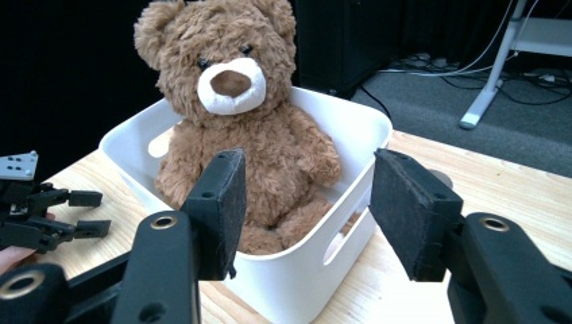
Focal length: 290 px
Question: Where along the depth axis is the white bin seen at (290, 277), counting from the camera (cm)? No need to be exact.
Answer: 20 cm

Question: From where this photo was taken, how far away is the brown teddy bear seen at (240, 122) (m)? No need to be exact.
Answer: 0.28 m

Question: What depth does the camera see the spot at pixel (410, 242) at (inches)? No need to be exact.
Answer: 3 in

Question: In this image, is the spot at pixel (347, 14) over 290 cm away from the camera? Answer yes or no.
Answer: No

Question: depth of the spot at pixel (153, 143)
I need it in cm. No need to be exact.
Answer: 57 cm

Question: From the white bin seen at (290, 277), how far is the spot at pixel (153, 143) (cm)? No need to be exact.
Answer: 47 cm

